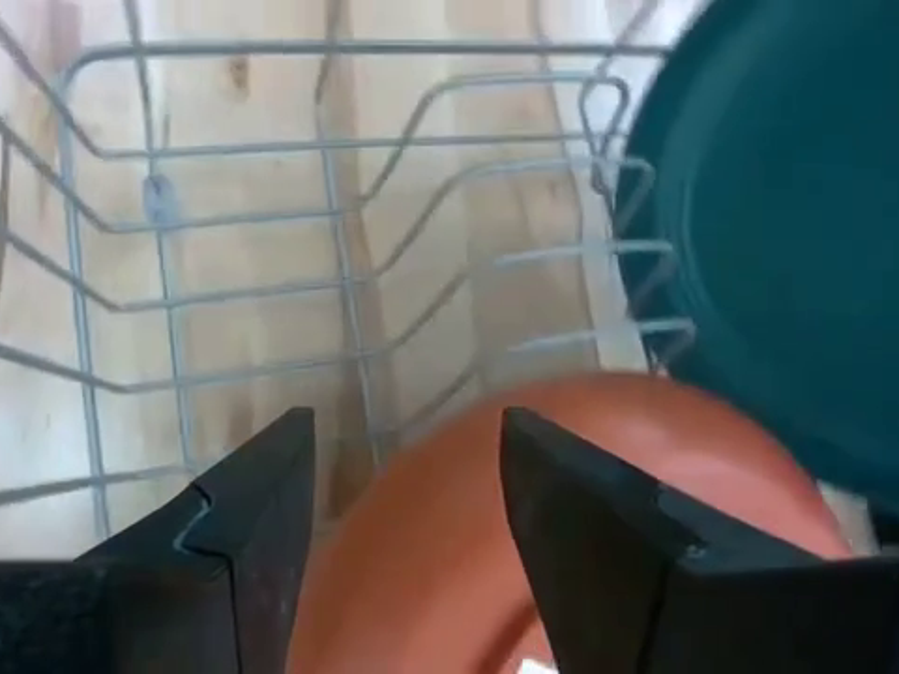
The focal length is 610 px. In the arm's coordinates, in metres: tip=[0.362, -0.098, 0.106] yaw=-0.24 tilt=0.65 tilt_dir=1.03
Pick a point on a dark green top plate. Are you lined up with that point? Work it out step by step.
Dark green top plate: at (804, 130)
Spot straight below the gripper: (327, 464)
Gap right in the picture ≈ 0.151 m
Gap up in the picture ≈ 0.111 m
Picture right, in the arm's axes = (cos(yaw), sin(yaw)) = (cos(-0.24), sin(-0.24)) = (0.971, -0.238)
Picture up, in the arm's axes = (-sin(yaw), cos(yaw)) = (0.238, 0.971)
Move = gap right × picture right + gap up × picture up = 0.151 × (0.971, -0.238) + 0.111 × (0.238, 0.971) = (0.173, 0.072) m
Target = tip + move = (0.362, -0.098) + (0.173, 0.072) = (0.535, -0.026) m
Distance to move = √(0.173² + 0.072²) = 0.187 m
Lined up (within 0.02 m)? 0.187 ≥ 0.02, so no
